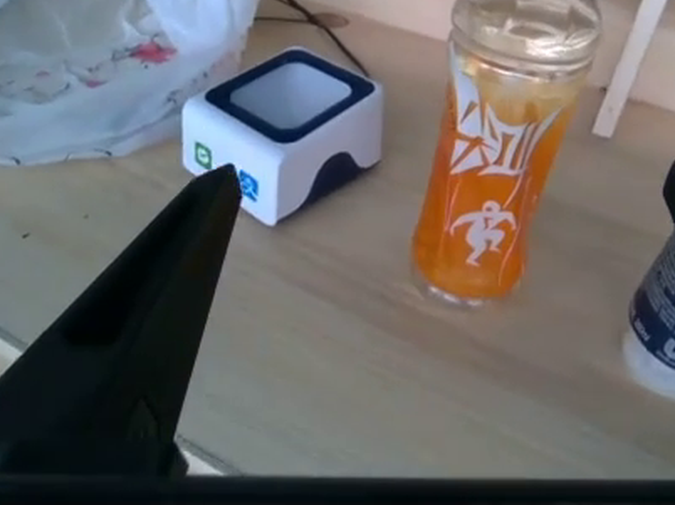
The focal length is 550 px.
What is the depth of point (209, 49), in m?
0.470
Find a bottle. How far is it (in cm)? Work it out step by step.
Position in the image: (516, 119)
Opposite edges: (447, 87), (574, 109)
Size in the image = √((574 − 447)² + (109 − 87)²) = 129 px
Real size ≈ 5.9 cm
Depth = focal length × real size / size in the image = 550 × 5.9 / 129 = 25.2 cm
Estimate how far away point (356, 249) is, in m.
0.354
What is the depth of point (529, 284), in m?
0.345
